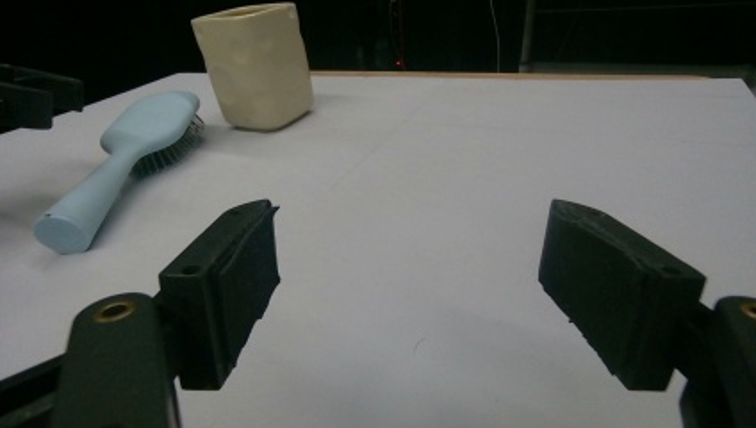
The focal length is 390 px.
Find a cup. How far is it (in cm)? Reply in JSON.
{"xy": [248, 36], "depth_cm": 33.8}
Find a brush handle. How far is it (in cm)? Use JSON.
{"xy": [66, 227], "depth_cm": 23.3}
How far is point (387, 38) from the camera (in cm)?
194.9
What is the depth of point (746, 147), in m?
0.267
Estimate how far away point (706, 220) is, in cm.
20.7
